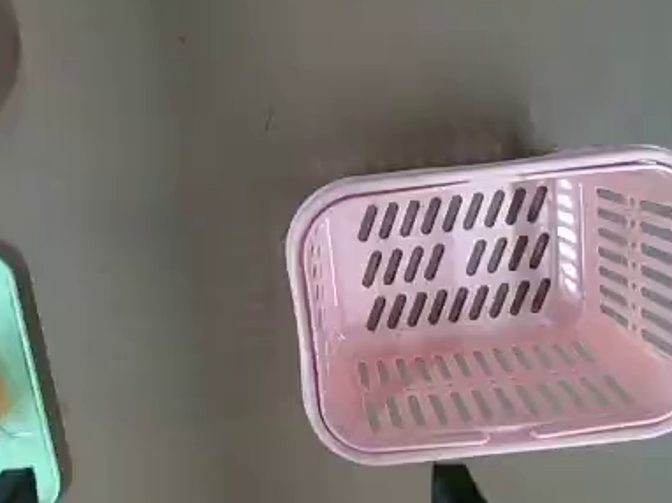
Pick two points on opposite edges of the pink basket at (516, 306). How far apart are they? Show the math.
Real span ≈ 19.6 cm
Edge pixels: (494, 164), (524, 449)
Span in pixels = √((524 - 494)² + (449 - 164)²) = 287 px
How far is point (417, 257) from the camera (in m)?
0.592
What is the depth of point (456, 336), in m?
0.602
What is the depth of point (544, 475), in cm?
63.1
